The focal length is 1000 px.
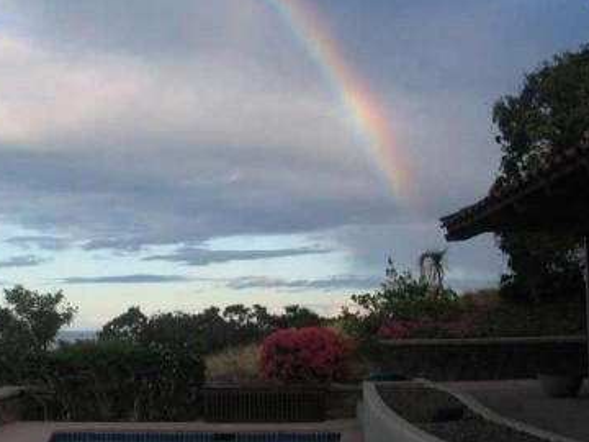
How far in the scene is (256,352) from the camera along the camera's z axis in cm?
2183

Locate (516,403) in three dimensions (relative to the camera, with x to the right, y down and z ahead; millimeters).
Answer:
(2696, 2222, 12442)

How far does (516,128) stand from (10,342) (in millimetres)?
13078

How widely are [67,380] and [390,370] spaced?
20.3ft

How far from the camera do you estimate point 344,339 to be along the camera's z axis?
19.5m

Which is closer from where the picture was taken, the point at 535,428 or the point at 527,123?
the point at 535,428

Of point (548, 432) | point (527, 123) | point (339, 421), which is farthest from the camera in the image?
point (527, 123)

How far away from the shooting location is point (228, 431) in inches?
614

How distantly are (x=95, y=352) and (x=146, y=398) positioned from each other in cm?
119

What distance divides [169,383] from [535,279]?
11.3 metres

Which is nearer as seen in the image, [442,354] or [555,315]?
[442,354]

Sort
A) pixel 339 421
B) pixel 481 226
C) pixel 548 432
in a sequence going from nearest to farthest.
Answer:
pixel 548 432 → pixel 481 226 → pixel 339 421

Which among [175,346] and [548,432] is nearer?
[548,432]

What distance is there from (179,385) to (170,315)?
10468mm

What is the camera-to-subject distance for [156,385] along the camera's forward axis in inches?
681

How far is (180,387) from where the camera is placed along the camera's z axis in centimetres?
1742

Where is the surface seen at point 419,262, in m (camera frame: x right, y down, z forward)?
(3.33, 1.11, 26.92)

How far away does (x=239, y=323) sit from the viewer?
87.2ft

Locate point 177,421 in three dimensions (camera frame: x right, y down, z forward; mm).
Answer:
(-2023, 3458, 17238)

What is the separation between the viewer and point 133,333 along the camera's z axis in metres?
26.0

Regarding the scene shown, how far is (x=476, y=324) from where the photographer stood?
22063 millimetres

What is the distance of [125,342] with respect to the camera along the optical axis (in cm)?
1796

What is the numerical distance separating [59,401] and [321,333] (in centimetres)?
480
